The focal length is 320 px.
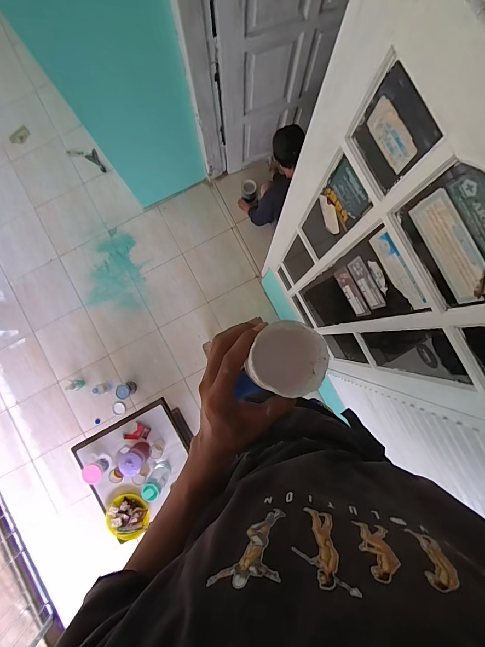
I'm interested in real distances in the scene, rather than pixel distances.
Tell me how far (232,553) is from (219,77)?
1.74m

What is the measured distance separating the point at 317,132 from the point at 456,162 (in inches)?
13.14

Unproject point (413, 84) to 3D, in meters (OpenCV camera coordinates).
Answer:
(0.203, -0.285, 0.381)

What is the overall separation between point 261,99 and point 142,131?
680mm

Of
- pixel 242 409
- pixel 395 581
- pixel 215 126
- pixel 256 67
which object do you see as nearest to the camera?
pixel 395 581

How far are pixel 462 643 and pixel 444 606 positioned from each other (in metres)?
0.02

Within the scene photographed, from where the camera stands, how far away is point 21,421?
7.731 ft

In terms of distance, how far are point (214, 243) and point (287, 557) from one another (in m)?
2.22

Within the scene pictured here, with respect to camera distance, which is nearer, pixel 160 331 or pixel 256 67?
pixel 256 67

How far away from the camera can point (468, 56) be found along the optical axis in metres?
0.30

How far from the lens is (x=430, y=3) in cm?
31.5

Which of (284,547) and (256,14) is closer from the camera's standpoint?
(284,547)

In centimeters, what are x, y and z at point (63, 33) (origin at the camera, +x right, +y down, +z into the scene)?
(-67.3, -109.3, 120.3)

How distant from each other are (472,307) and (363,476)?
31.3cm

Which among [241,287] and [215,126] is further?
[241,287]

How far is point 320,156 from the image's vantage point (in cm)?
67.0

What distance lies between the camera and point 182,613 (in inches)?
8.27

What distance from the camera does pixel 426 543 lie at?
0.822ft

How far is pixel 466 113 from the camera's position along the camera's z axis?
33.7 centimetres

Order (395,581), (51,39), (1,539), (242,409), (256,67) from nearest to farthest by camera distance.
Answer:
(395,581), (242,409), (51,39), (256,67), (1,539)

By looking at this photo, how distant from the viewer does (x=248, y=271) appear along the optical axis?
234.6cm

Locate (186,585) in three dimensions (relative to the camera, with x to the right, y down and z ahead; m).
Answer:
(-0.040, 0.189, 0.231)

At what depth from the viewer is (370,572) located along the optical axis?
0.21 meters
